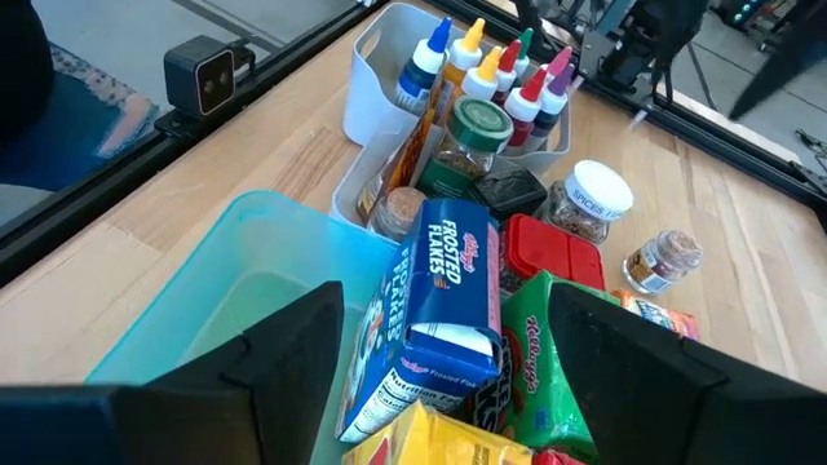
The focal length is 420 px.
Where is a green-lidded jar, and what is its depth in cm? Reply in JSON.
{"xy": [478, 131], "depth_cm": 26.7}
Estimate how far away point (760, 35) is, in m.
4.838
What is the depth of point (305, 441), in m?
0.080
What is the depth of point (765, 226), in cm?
55.4
